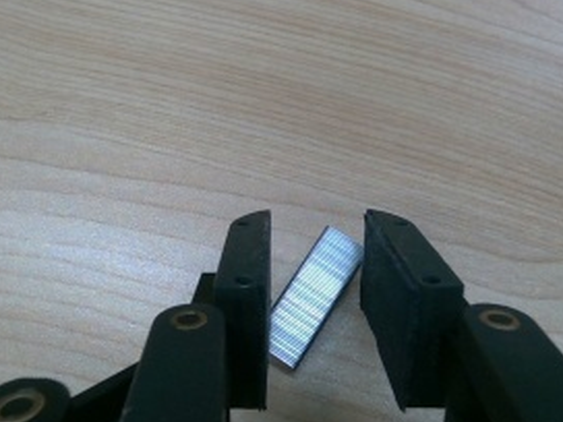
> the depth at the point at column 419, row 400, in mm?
Estimated at 76 millimeters.
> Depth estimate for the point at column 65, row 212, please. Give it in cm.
I'd estimate 13.0 centimeters.
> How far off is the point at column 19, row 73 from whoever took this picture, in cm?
Somewhere near 14.8 centimeters.
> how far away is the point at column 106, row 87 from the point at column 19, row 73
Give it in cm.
I get 3.1 centimeters.
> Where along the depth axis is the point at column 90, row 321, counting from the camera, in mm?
That's 118 millimeters.
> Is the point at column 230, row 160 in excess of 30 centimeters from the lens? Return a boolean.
False
